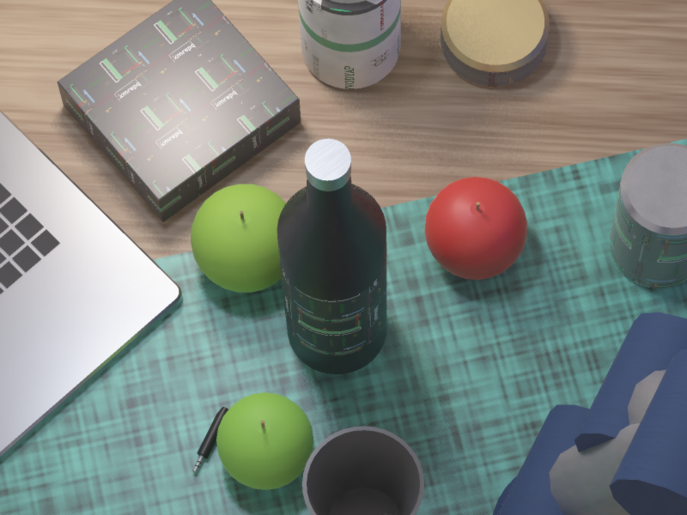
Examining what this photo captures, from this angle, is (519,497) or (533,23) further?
(533,23)

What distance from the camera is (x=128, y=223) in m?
1.965

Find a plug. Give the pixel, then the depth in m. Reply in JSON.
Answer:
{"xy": [209, 439], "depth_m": 1.885}

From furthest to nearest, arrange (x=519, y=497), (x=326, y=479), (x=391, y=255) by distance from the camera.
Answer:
(x=391, y=255)
(x=326, y=479)
(x=519, y=497)

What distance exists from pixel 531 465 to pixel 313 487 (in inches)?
6.64

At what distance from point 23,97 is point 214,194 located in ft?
0.660

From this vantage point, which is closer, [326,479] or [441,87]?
[326,479]

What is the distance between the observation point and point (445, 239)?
189.1cm

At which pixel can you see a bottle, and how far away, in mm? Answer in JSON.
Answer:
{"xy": [333, 265], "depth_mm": 1732}

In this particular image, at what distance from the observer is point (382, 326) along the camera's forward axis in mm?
1883

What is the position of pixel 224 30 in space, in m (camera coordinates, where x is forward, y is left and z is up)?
(1.981, 0.093, 0.177)

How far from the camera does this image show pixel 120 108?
6.418 feet

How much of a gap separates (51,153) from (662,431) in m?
0.653

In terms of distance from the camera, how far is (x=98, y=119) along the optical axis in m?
1.953

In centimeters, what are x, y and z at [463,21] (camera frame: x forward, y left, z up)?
(198.9, -9.4, 18.6)

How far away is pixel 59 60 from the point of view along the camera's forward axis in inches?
79.59

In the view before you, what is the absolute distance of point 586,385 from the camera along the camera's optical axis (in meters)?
1.906

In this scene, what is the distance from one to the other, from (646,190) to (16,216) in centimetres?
48.5

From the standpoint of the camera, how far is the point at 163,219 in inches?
77.15
